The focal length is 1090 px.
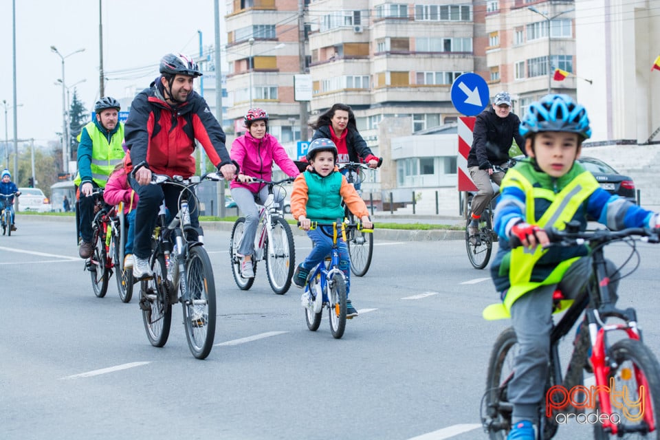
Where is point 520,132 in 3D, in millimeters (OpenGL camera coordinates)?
(747, 343, -4273)

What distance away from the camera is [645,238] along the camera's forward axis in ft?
13.3

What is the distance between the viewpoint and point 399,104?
76.5 metres

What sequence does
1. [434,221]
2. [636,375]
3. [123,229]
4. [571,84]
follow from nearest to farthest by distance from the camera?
[636,375], [123,229], [434,221], [571,84]

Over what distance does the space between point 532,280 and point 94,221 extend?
306 inches

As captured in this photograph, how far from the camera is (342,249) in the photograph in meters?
8.23

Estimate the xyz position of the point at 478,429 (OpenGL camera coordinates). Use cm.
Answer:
(70, -98, -513)

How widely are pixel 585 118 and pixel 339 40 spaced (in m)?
75.5

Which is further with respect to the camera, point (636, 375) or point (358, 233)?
point (358, 233)

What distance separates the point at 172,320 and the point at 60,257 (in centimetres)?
896

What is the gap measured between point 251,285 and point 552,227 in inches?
319

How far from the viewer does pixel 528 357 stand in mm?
4152

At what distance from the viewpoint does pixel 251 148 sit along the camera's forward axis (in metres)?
11.7

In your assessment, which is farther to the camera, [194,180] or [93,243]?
[93,243]

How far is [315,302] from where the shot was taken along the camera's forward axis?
827cm

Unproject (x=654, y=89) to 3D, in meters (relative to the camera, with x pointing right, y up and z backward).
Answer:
(15.22, 6.15, -51.22)

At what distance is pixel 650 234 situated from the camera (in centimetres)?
396

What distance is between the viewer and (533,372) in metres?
4.14

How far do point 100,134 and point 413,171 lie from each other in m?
63.3

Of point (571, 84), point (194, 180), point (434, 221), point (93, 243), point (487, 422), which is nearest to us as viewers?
point (487, 422)

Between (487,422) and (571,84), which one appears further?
(571,84)

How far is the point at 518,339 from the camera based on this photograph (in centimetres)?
425

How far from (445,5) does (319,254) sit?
233 ft
